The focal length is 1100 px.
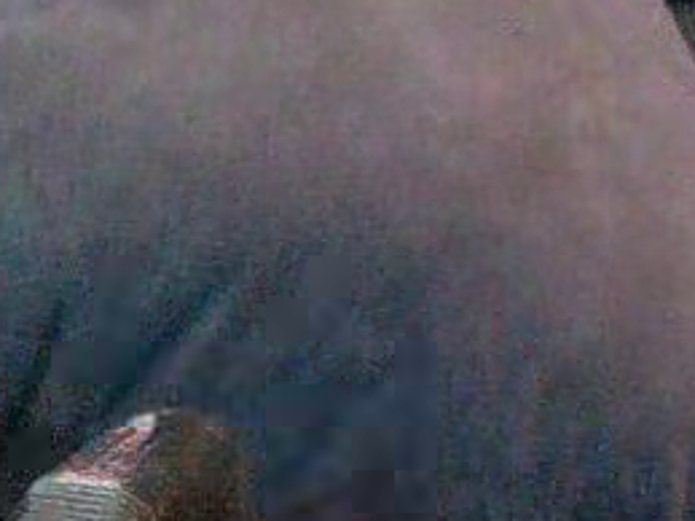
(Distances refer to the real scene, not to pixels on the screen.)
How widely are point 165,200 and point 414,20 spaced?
86mm

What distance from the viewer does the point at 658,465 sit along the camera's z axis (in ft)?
0.77

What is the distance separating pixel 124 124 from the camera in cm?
22.9

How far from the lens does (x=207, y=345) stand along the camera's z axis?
0.710 ft

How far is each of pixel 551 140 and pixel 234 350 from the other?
9.2 centimetres

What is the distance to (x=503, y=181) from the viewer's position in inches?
9.41

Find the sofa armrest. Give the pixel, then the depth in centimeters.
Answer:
(304, 253), 21.9 centimeters

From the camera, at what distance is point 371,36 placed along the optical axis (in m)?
0.26

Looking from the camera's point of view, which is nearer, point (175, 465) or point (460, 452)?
point (175, 465)

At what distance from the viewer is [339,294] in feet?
0.72

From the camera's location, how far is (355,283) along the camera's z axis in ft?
0.72

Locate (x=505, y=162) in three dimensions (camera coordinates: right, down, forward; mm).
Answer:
(35, -22, 243)

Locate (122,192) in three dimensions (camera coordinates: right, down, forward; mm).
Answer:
(-44, -13, 221)

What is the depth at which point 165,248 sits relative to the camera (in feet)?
0.71

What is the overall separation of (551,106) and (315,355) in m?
0.09

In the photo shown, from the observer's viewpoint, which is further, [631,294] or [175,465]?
[631,294]
